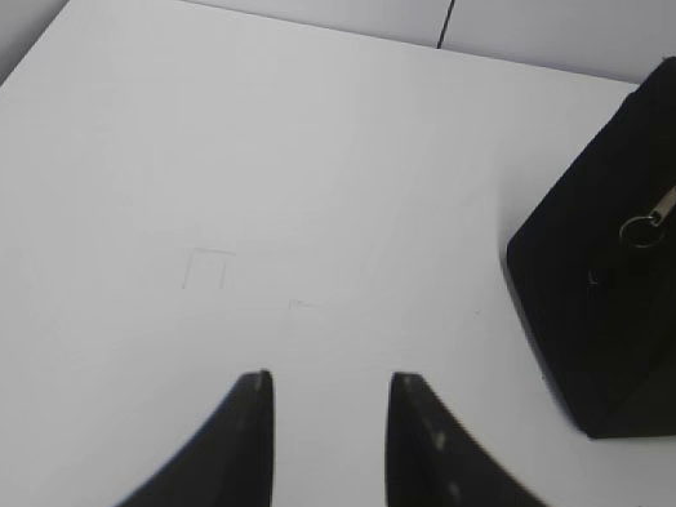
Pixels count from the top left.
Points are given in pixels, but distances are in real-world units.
Operator: dist the spot at (312, 75) to the spot at (390, 235)?
Robot: 20.5 cm.
Operator: how far away is the spot at (390, 235) from the camera in this shot
Robot: 43.8 cm.
Operator: Can you tell how far the spot at (476, 298) is from the camera?
Robot: 40.8 cm.
Operator: At what distance from the camera does the spot at (312, 75) appear?
Robot: 56.8 cm.
